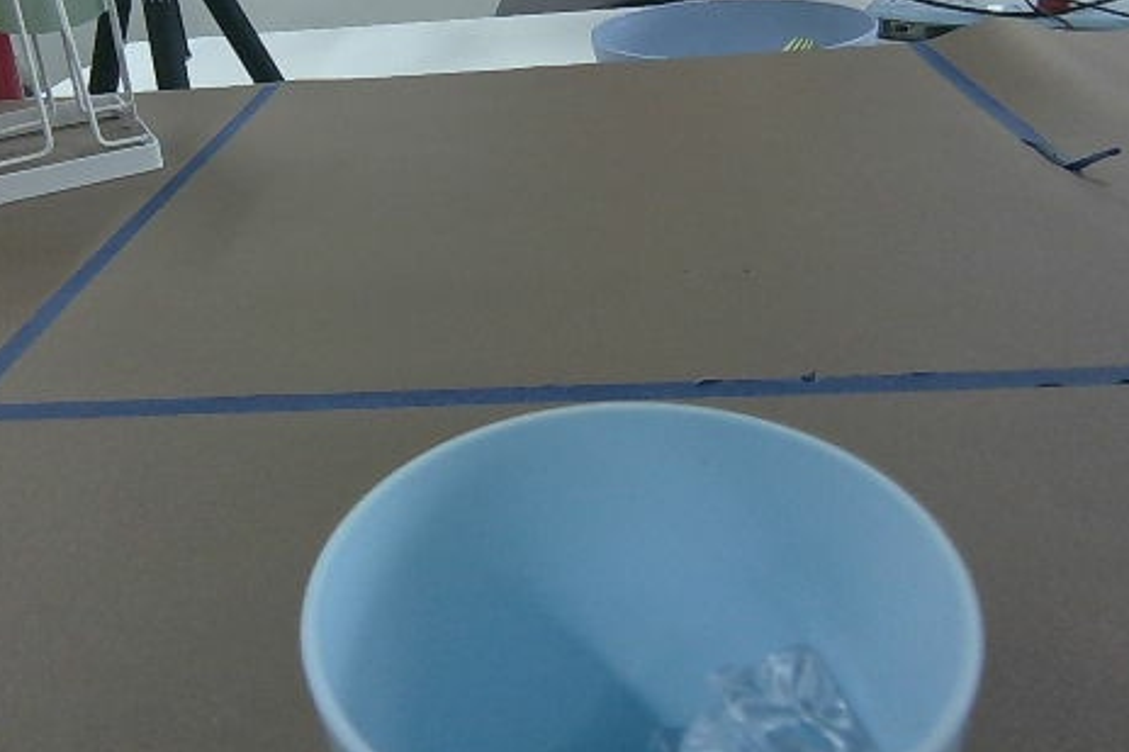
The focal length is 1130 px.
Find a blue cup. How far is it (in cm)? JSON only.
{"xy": [529, 602], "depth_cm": 15.7}
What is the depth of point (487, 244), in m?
0.452
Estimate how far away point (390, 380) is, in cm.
35.6
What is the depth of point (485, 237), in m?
0.460
